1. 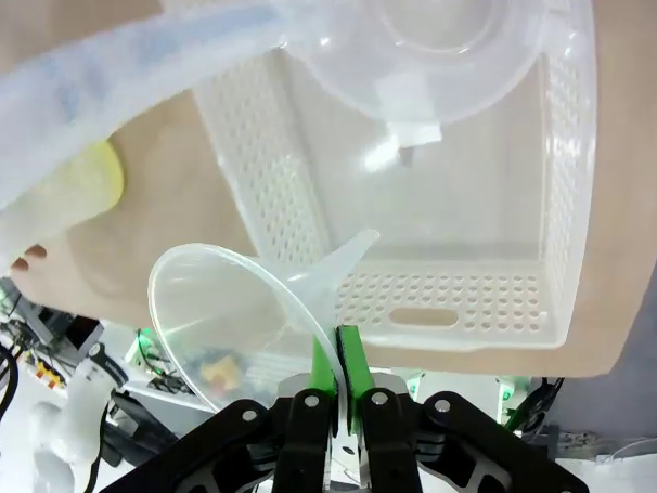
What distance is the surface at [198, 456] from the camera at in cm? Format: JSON {"estimate_cm": 8.6}
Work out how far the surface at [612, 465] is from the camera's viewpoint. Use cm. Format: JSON {"estimate_cm": 157.8}
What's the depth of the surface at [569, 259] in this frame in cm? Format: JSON {"estimate_cm": 20.3}
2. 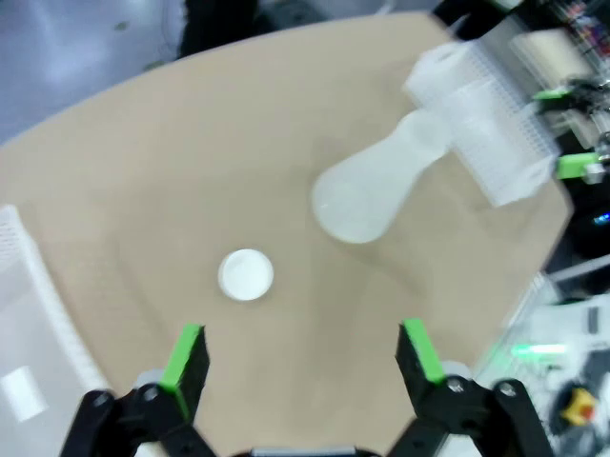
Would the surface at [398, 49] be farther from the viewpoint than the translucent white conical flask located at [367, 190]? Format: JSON {"estimate": true}
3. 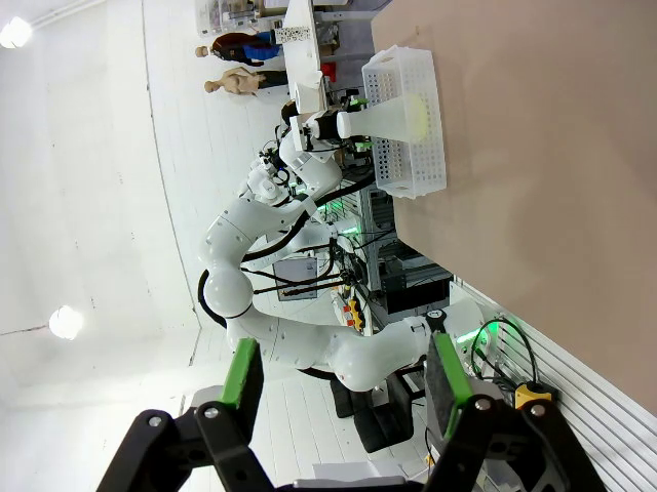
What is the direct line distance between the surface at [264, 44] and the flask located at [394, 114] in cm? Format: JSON {"estimate_cm": 351.4}
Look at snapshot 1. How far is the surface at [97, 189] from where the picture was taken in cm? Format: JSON {"estimate_cm": 35.0}
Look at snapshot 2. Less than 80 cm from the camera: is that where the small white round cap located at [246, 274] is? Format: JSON {"estimate": true}
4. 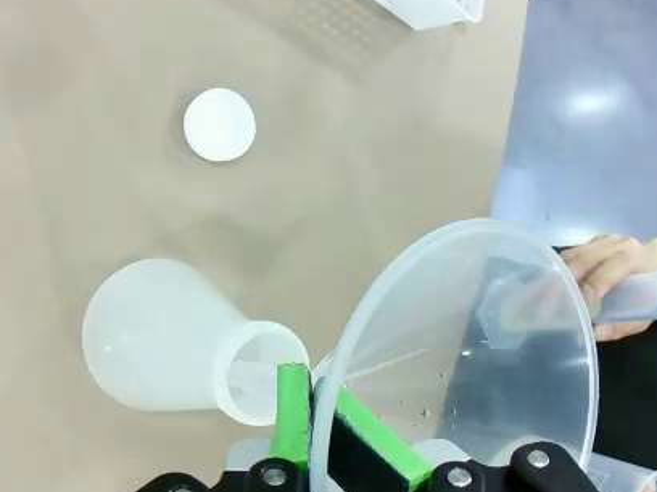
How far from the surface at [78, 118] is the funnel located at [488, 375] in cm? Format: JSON {"estimate_cm": 30.8}
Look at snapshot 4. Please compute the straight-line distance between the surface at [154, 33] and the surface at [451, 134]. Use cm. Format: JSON {"estimate_cm": 30.6}
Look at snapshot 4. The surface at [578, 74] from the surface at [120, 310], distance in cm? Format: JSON {"estimate_cm": 241.7}
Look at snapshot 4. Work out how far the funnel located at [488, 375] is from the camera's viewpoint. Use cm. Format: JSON {"estimate_cm": 20.4}
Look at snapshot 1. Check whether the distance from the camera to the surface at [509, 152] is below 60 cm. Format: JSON {"estimate": true}
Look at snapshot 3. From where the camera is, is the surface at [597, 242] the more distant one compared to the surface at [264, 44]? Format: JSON {"estimate": false}
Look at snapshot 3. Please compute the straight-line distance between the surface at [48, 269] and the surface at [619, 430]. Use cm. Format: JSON {"estimate_cm": 516.2}
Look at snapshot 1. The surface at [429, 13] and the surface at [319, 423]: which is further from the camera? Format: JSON {"estimate": "surface at [429, 13]"}
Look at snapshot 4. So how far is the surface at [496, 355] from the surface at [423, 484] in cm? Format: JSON {"estimate_cm": 10.1}
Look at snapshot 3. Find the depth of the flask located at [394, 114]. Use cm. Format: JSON {"estimate_cm": 72.9}
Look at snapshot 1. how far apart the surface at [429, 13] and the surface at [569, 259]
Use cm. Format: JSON {"estimate_cm": 17.4}
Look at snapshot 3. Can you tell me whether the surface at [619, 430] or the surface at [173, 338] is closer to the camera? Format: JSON {"estimate": "surface at [619, 430]"}
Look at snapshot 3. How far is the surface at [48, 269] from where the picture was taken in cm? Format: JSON {"estimate_cm": 369.2}
